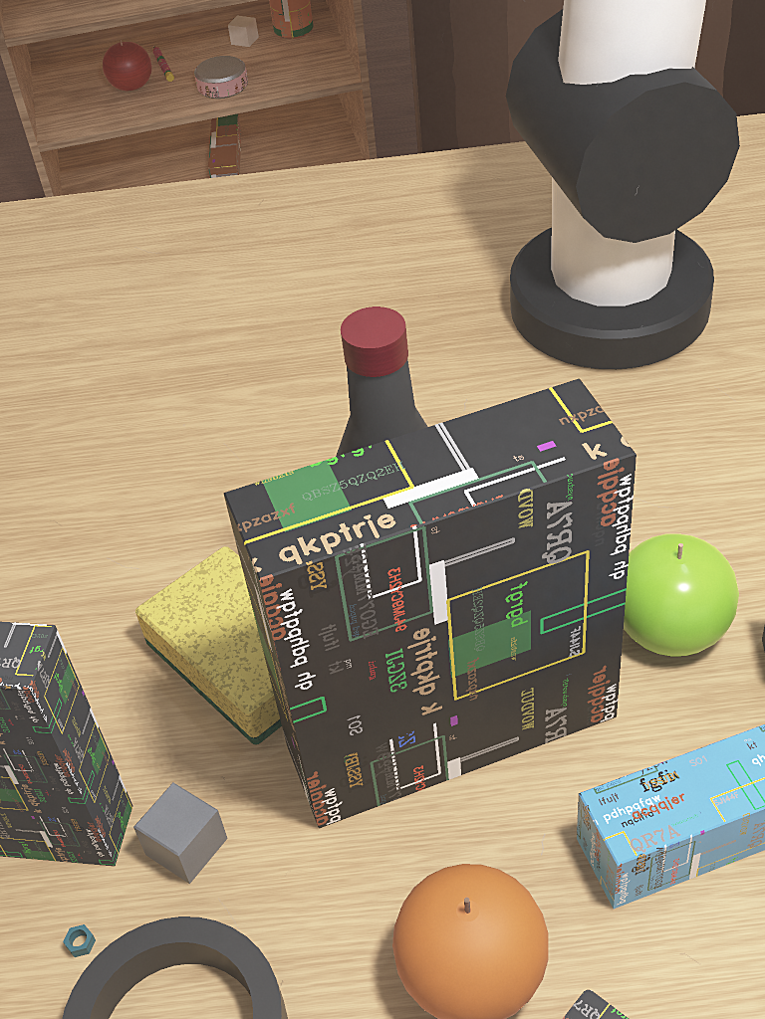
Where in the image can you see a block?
[180, 832]

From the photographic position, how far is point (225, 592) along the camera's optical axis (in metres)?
0.76

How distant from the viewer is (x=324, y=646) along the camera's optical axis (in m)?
0.59

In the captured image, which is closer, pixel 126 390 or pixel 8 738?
pixel 8 738

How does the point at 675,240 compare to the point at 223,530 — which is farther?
the point at 675,240

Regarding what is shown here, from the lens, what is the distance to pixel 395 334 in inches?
23.55

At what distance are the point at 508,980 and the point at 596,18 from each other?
0.53 meters

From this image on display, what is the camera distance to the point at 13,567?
83.6cm

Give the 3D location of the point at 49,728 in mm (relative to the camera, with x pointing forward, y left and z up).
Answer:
(593, 149, -98)

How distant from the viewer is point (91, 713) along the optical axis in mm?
642

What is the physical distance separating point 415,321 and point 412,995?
1.698 feet

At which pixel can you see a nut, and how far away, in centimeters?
(74, 935), 65.7 centimeters

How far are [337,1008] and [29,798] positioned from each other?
17.9cm

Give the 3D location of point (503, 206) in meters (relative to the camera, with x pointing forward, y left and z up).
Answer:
(1.059, -0.097, 0.243)

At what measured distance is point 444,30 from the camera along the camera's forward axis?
1.90 meters

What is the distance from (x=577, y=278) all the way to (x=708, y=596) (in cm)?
28.7

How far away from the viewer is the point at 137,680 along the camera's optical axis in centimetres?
76.7

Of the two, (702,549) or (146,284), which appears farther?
(146,284)

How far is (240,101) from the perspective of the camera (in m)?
2.16
